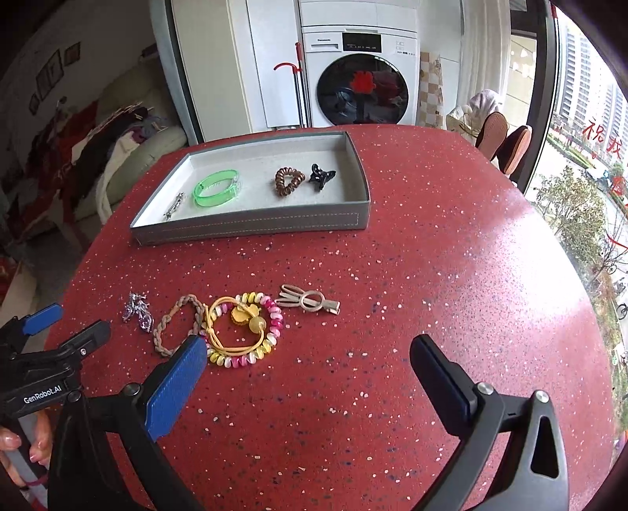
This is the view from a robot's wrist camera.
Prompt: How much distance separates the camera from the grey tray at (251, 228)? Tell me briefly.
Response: Maybe 24.7 centimetres.

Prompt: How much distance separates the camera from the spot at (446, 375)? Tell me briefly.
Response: Maybe 7.1 centimetres.

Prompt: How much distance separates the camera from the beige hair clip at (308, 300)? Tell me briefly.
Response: Maybe 19.6 centimetres.

